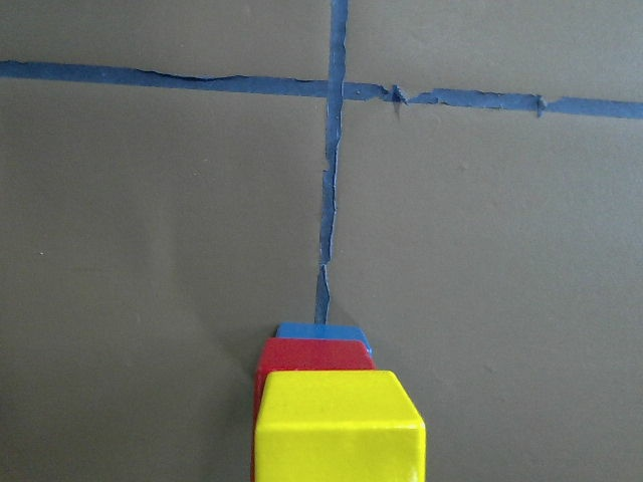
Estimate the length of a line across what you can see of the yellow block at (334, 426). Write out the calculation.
True size ≈ 5.1 cm
Opposite edges: (256, 426), (424, 426)
Size in pixels = 424 - 256 = 168 px
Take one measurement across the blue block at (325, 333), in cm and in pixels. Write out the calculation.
True size ≈ 5.3 cm
Opposite edges: (281, 325), (368, 341)
Size in pixels = √((368 - 281)² + (341 - 325)²) = 88 px
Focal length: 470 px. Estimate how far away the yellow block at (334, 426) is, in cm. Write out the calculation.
Distance = focal length × true size / size in pixels = 470 × 5.1 / 168 = 14.3 cm
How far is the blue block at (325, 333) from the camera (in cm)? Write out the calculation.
Distance = focal length × true size / size in pixels = 470 × 5.3 / 88 = 28.3 cm
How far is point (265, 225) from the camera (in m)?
0.283
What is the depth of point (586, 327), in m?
0.298
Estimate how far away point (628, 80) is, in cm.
28.9
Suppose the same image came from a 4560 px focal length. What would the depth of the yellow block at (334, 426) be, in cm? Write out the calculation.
Distance = focal length × true size / size in pixels = 4560 × 5.1 / 168 = 138.4 cm
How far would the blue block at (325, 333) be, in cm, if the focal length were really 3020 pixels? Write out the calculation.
Distance = focal length × true size / size in pixels = 3020 × 5.3 / 88 = 181.9 cm
